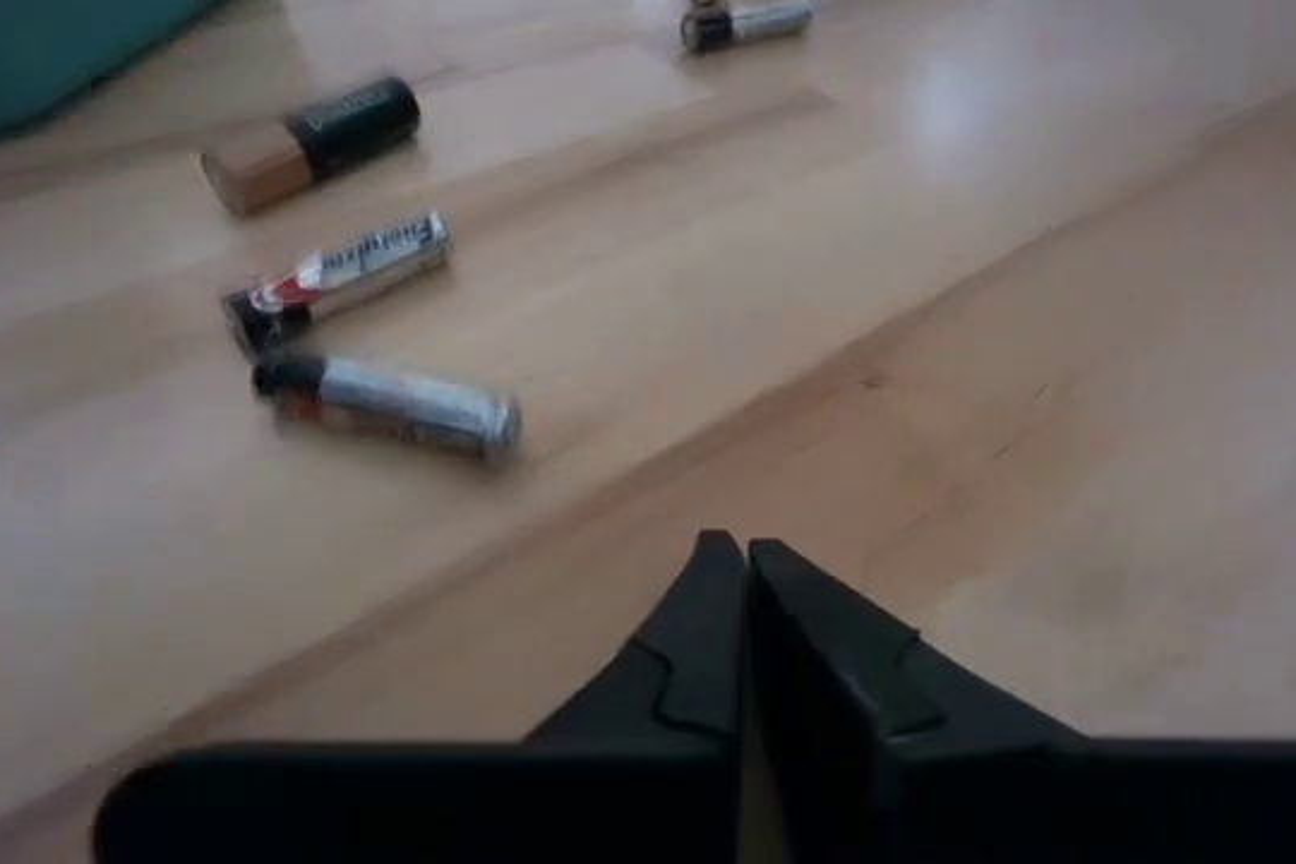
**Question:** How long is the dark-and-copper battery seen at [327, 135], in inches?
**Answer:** roughly 2 inches

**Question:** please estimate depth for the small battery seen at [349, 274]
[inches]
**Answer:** roughly 5 inches

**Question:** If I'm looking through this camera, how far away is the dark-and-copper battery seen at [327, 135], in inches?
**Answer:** roughly 6 inches

